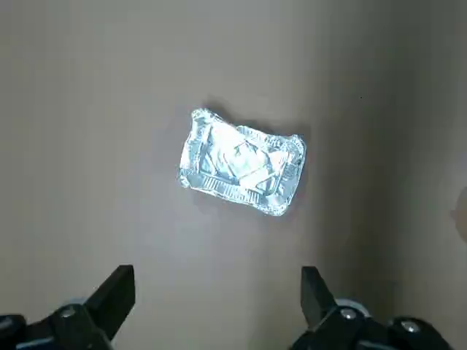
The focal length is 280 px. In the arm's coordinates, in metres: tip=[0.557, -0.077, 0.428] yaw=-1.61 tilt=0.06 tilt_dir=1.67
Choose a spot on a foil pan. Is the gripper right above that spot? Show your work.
Foil pan: at (242, 162)
Going straight down, the gripper lands at: (245, 176)
Error right in the image ≈ -0.006 m
Error up in the image ≈ 0.029 m
Image right, in the arm's axes = (cos(yaw), sin(yaw)) = (cos(-1.61), sin(-1.61)) = (-0.039, -0.999)
Image up, in the arm's axes = (-sin(yaw), cos(yaw)) = (0.999, -0.039)
Move = error right · image right + error up · image up = -0.006 · (-0.039, -0.999) + 0.029 · (0.999, -0.039) = (0.029, 0.005) m
Target = tip + move = (0.557, -0.077) + (0.029, 0.005) = (0.586, -0.072) m
Length of the move = √(0.029² + 0.005²) = 0.029 m
Lined up (within 0.02 m)? 0.029 ≥ 0.02, so no
